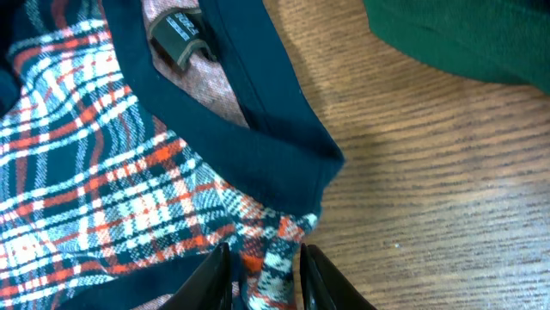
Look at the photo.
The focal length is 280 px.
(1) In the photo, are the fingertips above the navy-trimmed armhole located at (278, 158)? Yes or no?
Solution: No
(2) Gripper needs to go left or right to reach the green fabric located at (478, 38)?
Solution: Right
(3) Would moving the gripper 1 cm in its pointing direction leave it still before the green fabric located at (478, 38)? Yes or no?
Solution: Yes
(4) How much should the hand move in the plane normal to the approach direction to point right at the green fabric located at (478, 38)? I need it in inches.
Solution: 2.6 in right, 2.7 in up
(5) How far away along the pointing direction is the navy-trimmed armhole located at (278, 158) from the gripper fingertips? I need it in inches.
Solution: 0.7 in
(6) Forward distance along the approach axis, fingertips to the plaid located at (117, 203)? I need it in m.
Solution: 0.027 m
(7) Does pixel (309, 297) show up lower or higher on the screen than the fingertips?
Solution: Lower
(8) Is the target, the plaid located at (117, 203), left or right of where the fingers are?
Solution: Left
